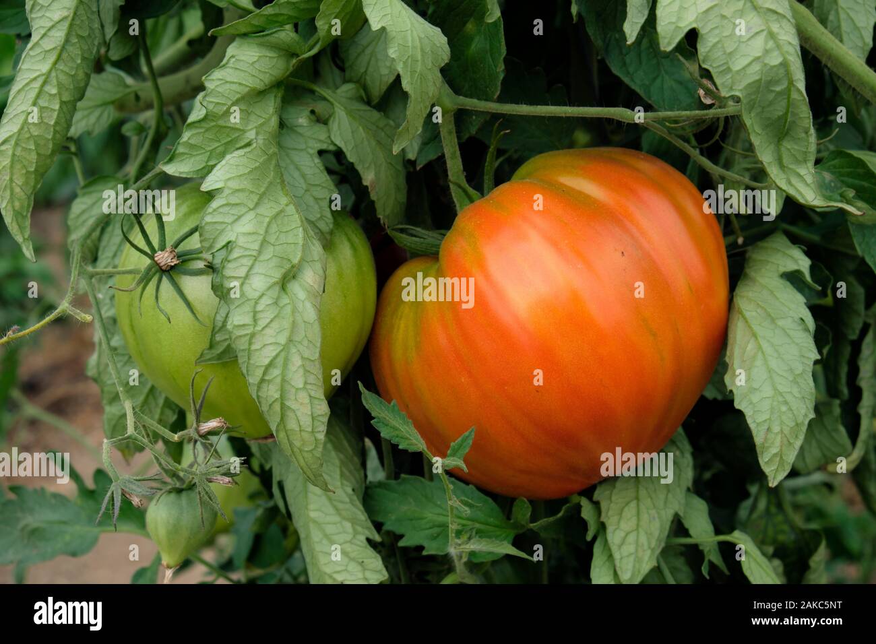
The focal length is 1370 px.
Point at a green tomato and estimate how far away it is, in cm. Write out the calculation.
Position in the image: (193, 337)
Opposite edges: (122, 334), (375, 299)
Apparent size = √((375 - 122)² + (334 - 299)²) = 255 px
Real size ≈ 7.5 cm
Distance = focal length × real size / apparent size = 1370 × 7.5 / 255 = 40.3 cm
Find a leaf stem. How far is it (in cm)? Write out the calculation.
Position in the image: (589, 112)
Opposite edges: (439, 99), (741, 112)
Apparent size = √((741 - 439)² + (112 - 99)²) = 302 px
Real size ≈ 8.9 cm
Distance = focal length × real size / apparent size = 1370 × 8.9 / 302 = 40.4 cm
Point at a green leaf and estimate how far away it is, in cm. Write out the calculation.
Position in the image: (262, 239)
Opposite edges: (230, 46), (315, 484)
Apparent size = √((315 - 230)² + (484 - 46)²) = 446 px
Real size ≈ 12.1 cm
Distance = focal length × real size / apparent size = 1370 × 12.1 / 446 = 37.2 cm
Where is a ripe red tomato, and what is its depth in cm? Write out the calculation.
Position in the image: (560, 322)
Opposite edges: (428, 442), (699, 192)
Apparent size = √((699 - 428)² + (442 - 192)²) = 369 px
Real size ≈ 10.7 cm
Distance = focal length × real size / apparent size = 1370 × 10.7 / 369 = 39.7 cm
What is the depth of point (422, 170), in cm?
46.1
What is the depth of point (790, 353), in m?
0.40
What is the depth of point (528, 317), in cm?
38.8
